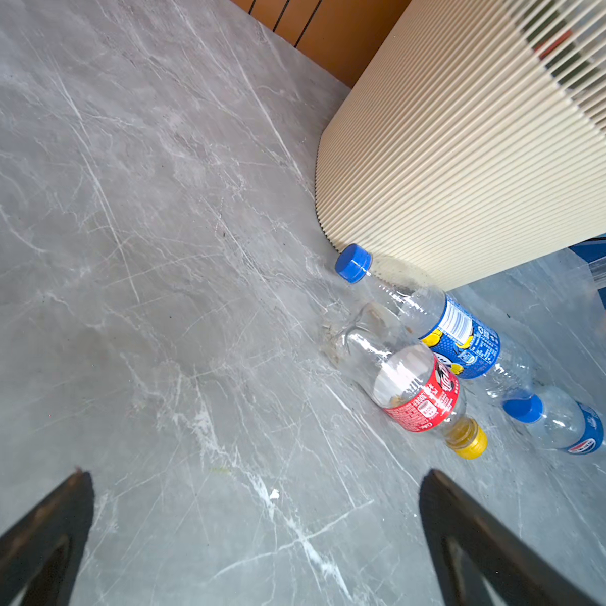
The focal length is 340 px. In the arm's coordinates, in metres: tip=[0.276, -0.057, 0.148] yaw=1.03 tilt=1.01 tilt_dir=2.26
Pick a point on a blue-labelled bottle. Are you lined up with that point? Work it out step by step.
Blue-labelled bottle: pixel (484, 356)
Spot straight below the gripper: (146, 485)
Error right in the picture ≈ 0.281 m
Error up in the picture ≈ 0.097 m
Picture right, in the arm's axes = (cos(yaw), sin(yaw)) = (cos(1.03), sin(1.03)) = (0.515, 0.857)
Picture up, in the arm's axes = (-sin(yaw), cos(yaw)) = (-0.857, 0.515)
Move = error right × picture right + error up × picture up = 0.281 × (0.515, 0.857) + 0.097 × (-0.857, 0.515) = (0.062, 0.291) m
Goal = tip + move = (0.276, -0.057) + (0.062, 0.291) = (0.338, 0.234) m
Length of the move = √(0.062² + 0.291²) = 0.298 m
Lined up (within 0.02 m)? 0.298 ≥ 0.02, so no
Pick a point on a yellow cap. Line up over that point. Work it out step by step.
Yellow cap: pixel (477, 445)
Spot straight below the gripper: (146, 485)
Error right in the picture ≈ 0.259 m
Error up in the picture ≈ 0.025 m
Picture right, in the arm's axes = (cos(yaw), sin(yaw)) = (cos(1.03), sin(1.03)) = (0.515, 0.857)
Picture up, in the arm's axes = (-sin(yaw), cos(yaw)) = (-0.857, 0.515)
Move = error right × picture right + error up × picture up = 0.259 × (0.515, 0.857) + 0.025 × (-0.857, 0.515) = (0.112, 0.235) m
Goal = tip + move = (0.276, -0.057) + (0.112, 0.235) = (0.388, 0.178) m
Length of the move = √(0.112² + 0.235²) = 0.260 m
Lined up before moving (within 0.02 m)? 0.260 ≥ 0.02, so no
